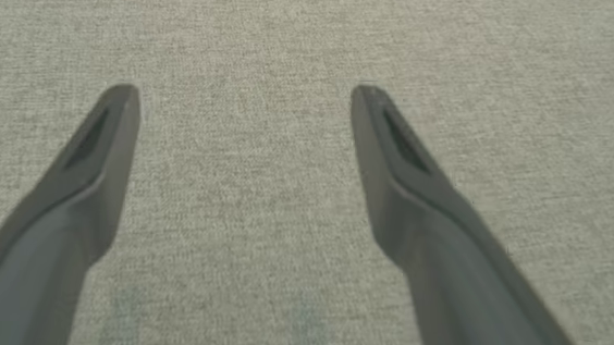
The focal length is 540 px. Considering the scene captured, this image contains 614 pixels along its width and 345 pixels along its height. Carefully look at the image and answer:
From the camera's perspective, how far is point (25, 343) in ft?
0.21

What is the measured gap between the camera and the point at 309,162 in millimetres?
178

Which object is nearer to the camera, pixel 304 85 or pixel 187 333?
pixel 187 333

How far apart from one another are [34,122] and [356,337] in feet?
0.39

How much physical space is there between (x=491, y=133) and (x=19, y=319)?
172 millimetres

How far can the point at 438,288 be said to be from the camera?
7.5 centimetres

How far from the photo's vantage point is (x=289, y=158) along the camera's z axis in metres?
0.18

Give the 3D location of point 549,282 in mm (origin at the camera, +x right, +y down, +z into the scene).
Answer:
(70, 31, 175)

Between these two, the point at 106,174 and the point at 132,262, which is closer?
the point at 106,174

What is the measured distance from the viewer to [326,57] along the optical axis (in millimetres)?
206

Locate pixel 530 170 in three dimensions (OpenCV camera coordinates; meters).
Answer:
(0.075, -0.002, 0.195)

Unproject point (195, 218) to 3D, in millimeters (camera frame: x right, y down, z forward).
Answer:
(-33, 14, 160)

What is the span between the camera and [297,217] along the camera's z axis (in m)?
0.17

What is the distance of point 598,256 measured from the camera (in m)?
0.18

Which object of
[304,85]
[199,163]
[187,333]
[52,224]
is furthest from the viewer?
[304,85]

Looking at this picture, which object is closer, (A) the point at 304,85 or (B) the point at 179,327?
(B) the point at 179,327

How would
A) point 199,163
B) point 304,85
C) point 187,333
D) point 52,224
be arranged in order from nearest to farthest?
point 52,224, point 187,333, point 199,163, point 304,85

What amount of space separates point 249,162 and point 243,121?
0.02m

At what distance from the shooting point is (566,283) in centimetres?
17.7

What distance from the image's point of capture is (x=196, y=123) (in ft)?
0.58

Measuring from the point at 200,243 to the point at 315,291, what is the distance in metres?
0.04

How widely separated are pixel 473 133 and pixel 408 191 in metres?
0.12

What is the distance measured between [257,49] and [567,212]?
0.12 m
